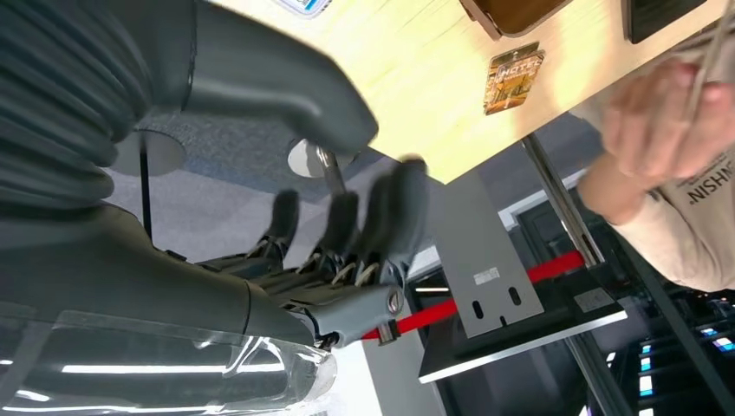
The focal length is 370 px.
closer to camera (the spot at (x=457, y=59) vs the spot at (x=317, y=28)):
The spot at (x=317, y=28)
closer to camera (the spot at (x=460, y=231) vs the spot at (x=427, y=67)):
The spot at (x=427, y=67)
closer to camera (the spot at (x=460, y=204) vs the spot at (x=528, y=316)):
The spot at (x=528, y=316)
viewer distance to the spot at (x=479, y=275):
1020 millimetres
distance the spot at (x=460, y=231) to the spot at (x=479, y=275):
139 millimetres
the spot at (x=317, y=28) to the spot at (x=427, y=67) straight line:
127 millimetres
